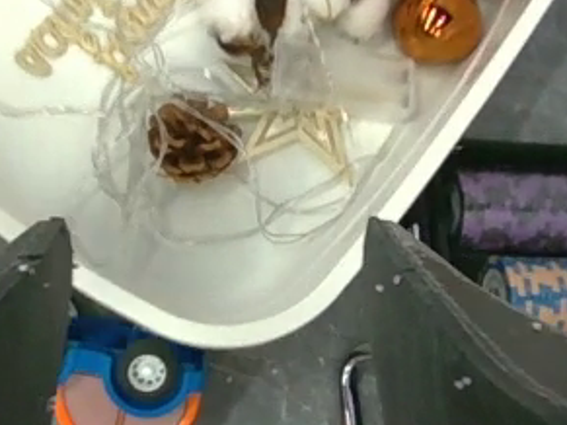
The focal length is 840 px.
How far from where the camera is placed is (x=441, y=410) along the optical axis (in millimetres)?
101

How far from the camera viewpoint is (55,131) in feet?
1.389

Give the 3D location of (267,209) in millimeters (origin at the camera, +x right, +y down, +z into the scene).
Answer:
(-9, -2, 430)

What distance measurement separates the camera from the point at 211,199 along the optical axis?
16.69 inches

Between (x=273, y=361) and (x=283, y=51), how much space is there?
0.515ft

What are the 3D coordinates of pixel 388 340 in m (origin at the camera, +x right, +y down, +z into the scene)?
(0.015, 0.019, 0.129)

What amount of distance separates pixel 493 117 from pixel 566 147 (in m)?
0.052

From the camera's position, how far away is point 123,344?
0.353 m

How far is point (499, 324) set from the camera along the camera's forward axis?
10.0 cm

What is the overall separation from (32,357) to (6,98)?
33.7cm

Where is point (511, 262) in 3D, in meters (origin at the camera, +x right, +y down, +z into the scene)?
(0.105, 0.022, 0.404)

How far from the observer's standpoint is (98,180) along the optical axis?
0.418 metres

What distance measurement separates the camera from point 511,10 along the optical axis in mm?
442

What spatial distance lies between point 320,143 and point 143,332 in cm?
14.5

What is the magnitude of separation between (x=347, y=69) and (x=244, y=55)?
0.056m

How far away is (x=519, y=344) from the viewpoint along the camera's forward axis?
0.307 ft

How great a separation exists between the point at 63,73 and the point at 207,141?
95 millimetres

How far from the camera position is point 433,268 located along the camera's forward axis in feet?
0.396
